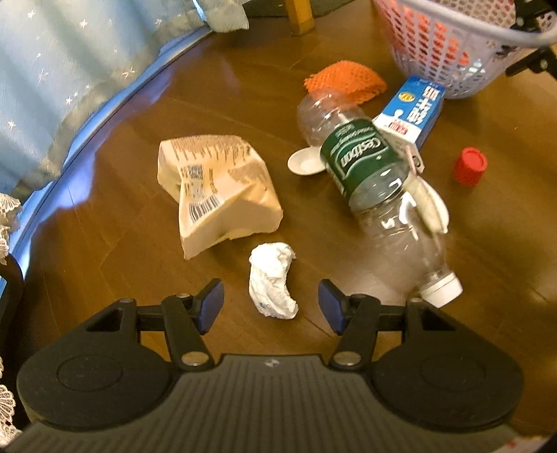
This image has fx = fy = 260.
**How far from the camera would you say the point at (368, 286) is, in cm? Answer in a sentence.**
The camera is separated from the point at (368, 286) by 20.6 centimetres.

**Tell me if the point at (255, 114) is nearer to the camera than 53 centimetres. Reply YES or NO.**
YES

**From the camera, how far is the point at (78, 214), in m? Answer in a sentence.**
The estimated depth of the point at (78, 214) from the camera is 0.374 metres.

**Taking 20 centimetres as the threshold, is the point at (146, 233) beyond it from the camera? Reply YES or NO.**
YES

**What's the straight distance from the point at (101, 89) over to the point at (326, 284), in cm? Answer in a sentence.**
Going straight from the point at (101, 89) to the point at (326, 284) covers 63.4 centimetres.

